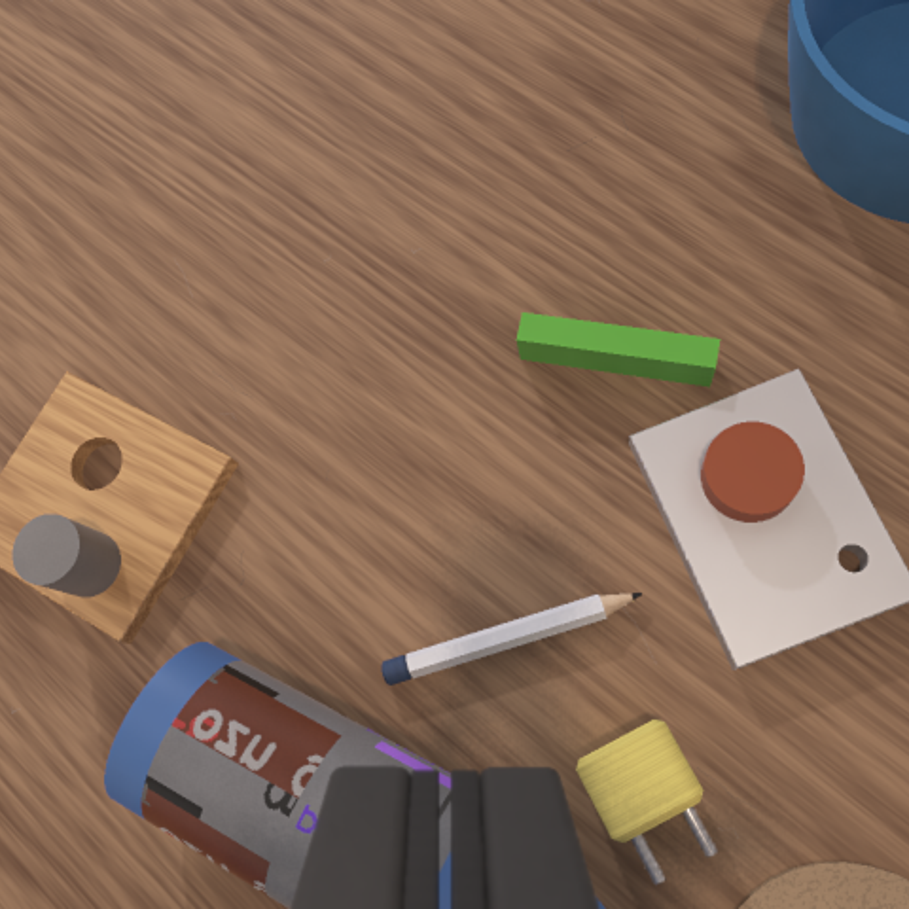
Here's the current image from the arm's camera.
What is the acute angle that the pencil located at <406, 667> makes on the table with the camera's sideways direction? 16 degrees
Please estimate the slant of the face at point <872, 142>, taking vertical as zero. 8 degrees
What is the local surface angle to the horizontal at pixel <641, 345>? 1 degree
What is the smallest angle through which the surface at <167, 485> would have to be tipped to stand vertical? 90 degrees
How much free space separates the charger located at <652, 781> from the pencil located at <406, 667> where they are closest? 38 mm
